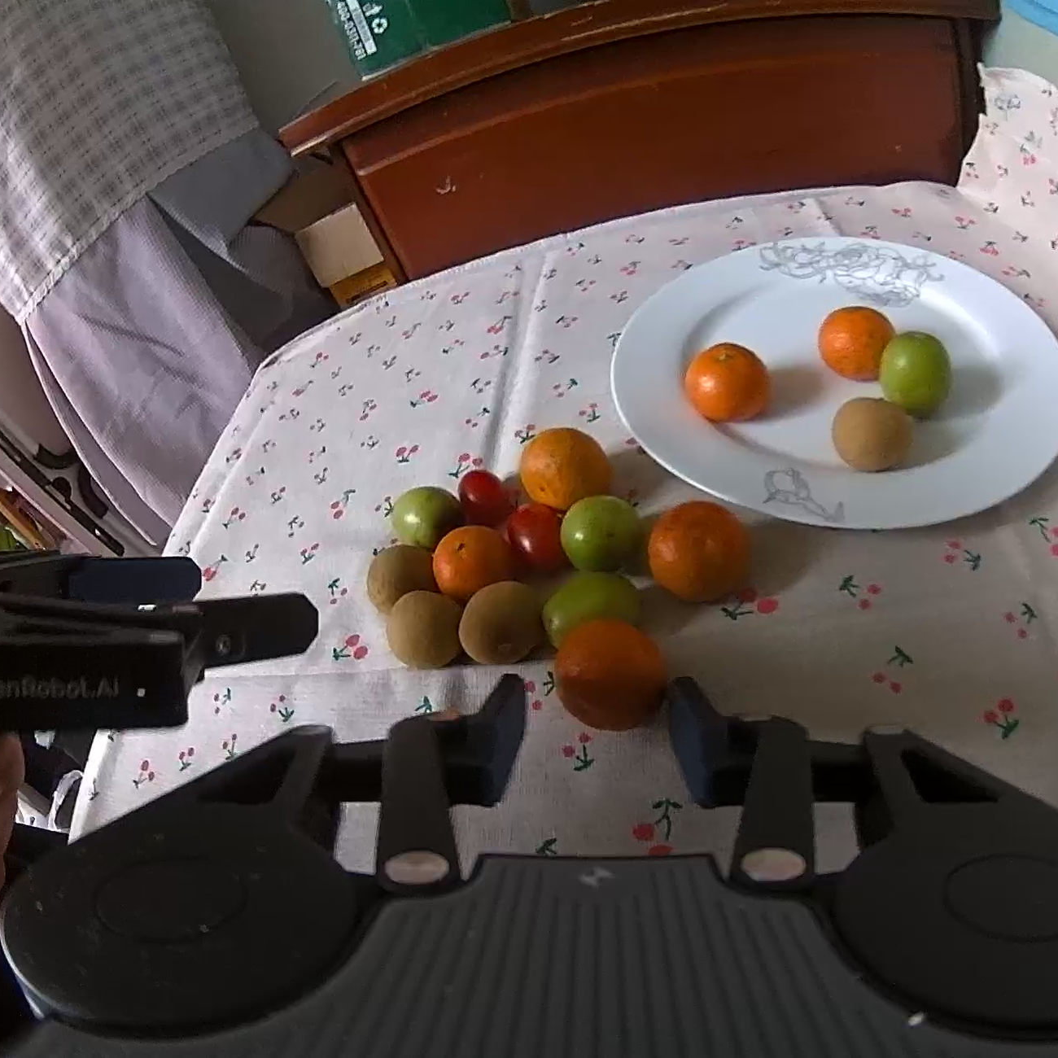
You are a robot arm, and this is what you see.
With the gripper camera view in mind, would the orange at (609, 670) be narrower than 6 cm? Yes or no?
Yes.
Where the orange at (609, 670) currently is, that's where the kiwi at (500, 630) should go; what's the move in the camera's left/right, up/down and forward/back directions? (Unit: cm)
3.3 cm right, then 0.5 cm down, then 3.9 cm back.
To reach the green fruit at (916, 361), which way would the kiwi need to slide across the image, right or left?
Right.
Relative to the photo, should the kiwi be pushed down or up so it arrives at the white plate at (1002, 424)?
Up.
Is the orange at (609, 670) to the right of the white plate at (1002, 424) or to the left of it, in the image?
Left.
